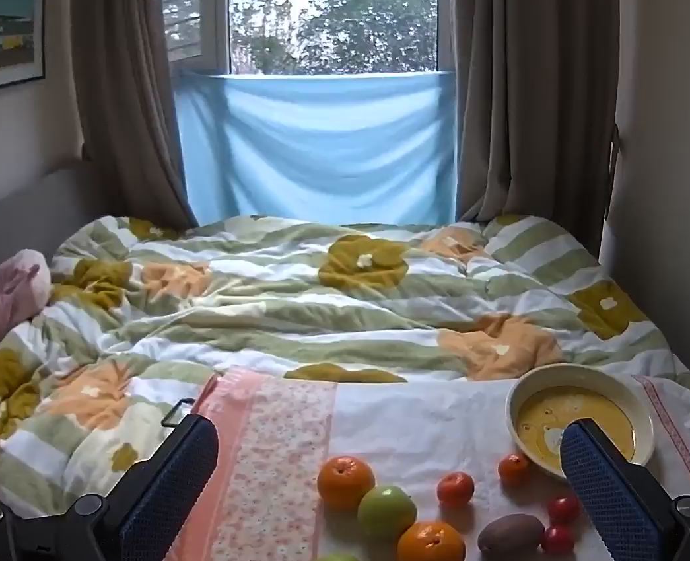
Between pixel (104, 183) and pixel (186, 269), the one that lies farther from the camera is pixel (104, 183).
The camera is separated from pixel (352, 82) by 147 cm.
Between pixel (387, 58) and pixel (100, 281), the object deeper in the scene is pixel (387, 58).
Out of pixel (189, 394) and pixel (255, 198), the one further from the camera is pixel (255, 198).
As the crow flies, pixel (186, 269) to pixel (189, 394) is 50 cm.
